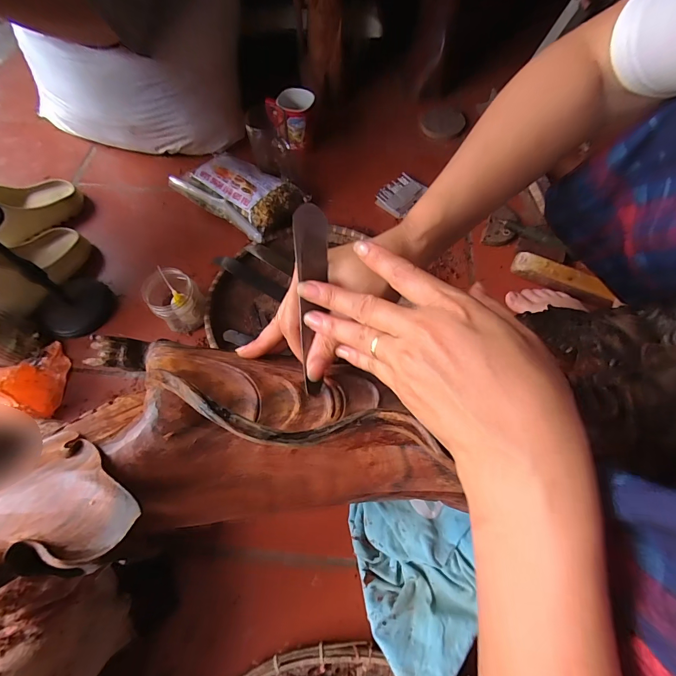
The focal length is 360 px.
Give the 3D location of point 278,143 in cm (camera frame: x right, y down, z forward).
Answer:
(-10.5, -34.2, 64.4)

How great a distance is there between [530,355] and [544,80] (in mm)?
227

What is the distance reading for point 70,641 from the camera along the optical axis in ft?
1.04

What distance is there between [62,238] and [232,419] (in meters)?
0.64

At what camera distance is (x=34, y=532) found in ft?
0.71

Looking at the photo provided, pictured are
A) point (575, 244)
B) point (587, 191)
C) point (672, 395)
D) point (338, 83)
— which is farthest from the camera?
point (338, 83)

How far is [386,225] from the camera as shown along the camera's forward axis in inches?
28.05

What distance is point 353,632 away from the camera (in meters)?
0.41

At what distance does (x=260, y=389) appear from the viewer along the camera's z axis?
0.27 metres

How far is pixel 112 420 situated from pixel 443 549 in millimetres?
360

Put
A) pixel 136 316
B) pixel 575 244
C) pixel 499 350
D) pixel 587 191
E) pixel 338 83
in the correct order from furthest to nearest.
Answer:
pixel 338 83 > pixel 136 316 > pixel 575 244 > pixel 587 191 > pixel 499 350

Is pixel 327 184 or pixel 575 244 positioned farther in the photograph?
pixel 327 184

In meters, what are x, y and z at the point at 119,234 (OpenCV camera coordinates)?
(-0.427, -0.202, 0.706)

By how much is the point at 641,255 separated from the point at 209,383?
37.8cm

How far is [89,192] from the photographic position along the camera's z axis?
75.7 centimetres

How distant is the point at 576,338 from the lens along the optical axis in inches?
12.13

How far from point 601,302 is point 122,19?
2.846 ft

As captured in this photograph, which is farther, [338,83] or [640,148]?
[338,83]

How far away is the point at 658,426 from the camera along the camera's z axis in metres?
0.27

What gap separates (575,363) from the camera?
1.010 ft

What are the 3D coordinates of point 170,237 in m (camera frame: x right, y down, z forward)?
(-0.327, -0.194, 0.703)

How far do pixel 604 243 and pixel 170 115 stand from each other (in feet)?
2.50
